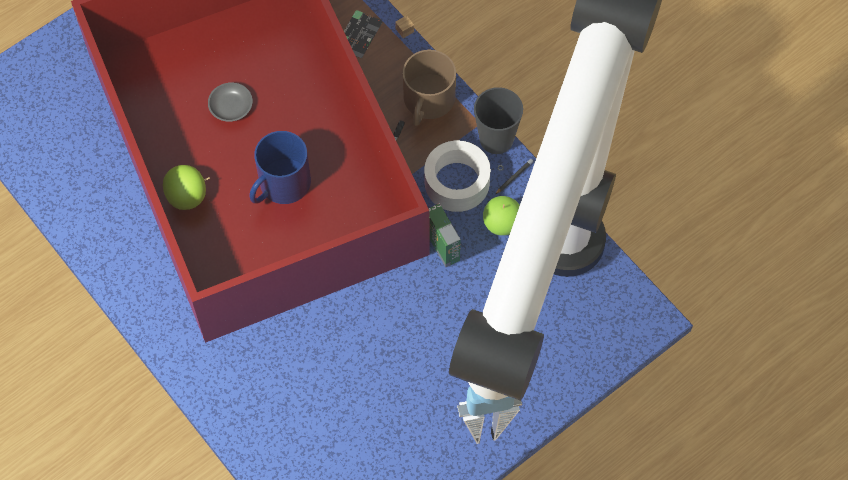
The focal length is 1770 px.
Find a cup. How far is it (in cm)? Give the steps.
Location: (497, 118)
Endpoints: (498, 87), (498, 153)
Apparent span = 153 - 87 = 66 px
True span ~ 11.5 cm
Distance from the camera = focal length * true span / apparent span = 1770 * 11.5 / 66 = 308.4 cm
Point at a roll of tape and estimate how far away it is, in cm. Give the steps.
Location: (451, 156)
Endpoints: (457, 141), (457, 211)
Apparent span = 211 - 141 = 70 px
True span ~ 12.0 cm
Distance from the camera = focal length * true span / apparent span = 1770 * 12.0 / 70 = 303.4 cm
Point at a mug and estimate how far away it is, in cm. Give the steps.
Location: (281, 168)
Endpoints: (280, 131), (280, 203)
Apparent span = 203 - 131 = 72 px
True span ~ 12.2 cm
Distance from the camera = focal length * true span / apparent span = 1770 * 12.2 / 72 = 299.9 cm
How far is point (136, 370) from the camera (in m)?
3.80
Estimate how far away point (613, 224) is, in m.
3.94
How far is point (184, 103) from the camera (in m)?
3.09
